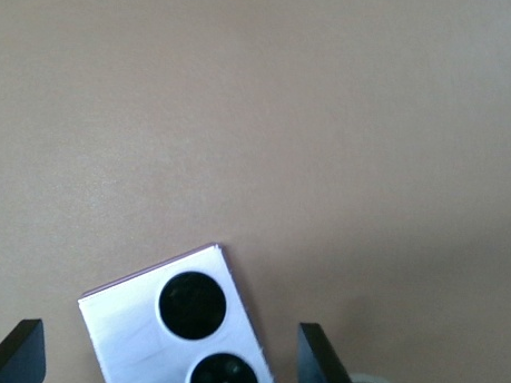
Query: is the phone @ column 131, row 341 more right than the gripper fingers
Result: nope
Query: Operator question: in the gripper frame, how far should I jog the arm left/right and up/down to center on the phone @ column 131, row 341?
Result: 0.9 in left and 0.9 in down
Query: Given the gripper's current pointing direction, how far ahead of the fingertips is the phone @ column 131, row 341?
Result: 1.5 in
